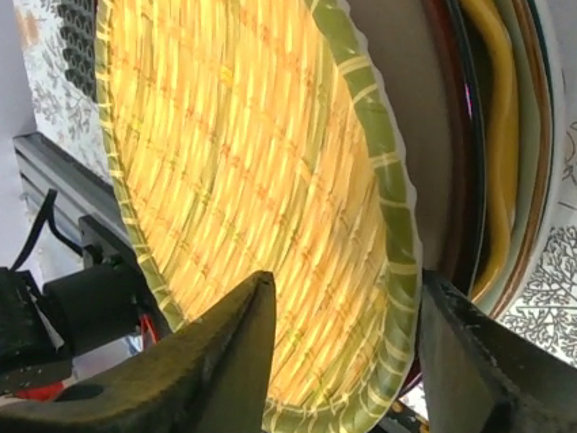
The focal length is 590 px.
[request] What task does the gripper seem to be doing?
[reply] It seems to be grasping a woven tray by its rim, either taking it from or placing it among a row of dishes.
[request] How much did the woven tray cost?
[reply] Can't tell from the photo.
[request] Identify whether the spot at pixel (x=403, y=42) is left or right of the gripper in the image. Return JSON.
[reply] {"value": "right"}
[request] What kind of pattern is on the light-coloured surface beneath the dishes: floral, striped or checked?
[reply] Floral
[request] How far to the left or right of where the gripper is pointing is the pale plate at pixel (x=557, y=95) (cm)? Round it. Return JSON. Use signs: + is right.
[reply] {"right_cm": 5}
